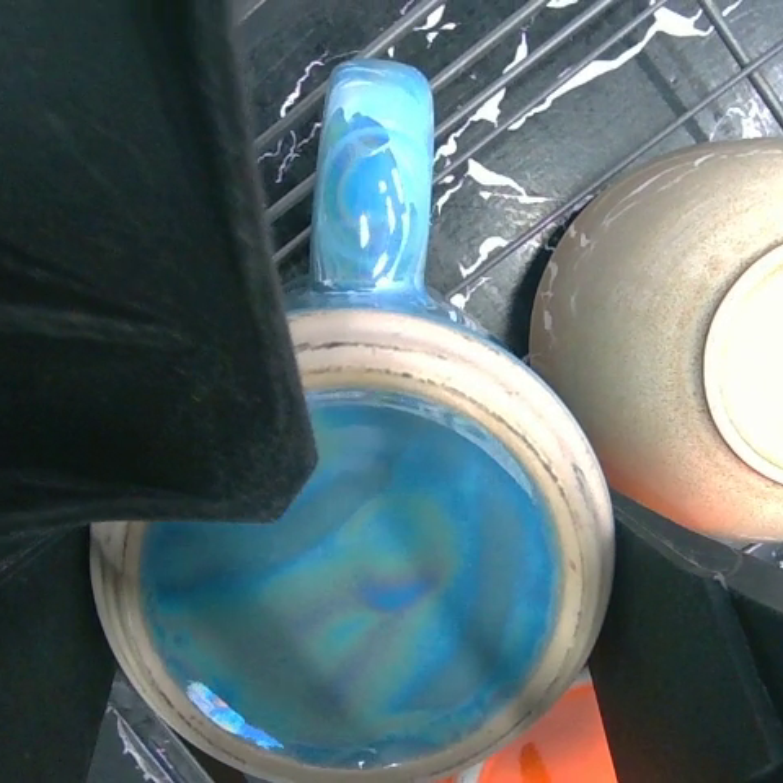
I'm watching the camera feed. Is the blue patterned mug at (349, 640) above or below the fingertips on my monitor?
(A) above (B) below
B
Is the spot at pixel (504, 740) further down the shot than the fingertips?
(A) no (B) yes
B
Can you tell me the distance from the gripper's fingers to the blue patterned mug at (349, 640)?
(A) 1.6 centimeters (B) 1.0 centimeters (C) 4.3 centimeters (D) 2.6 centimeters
C
